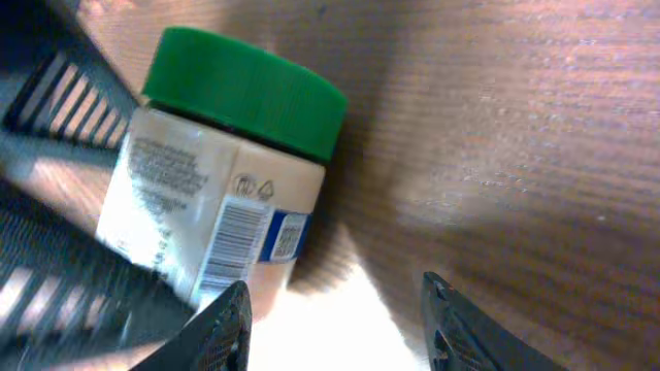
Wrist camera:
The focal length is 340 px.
**Question:** The jar is on the left or the right of the end effector?
**Answer:** left

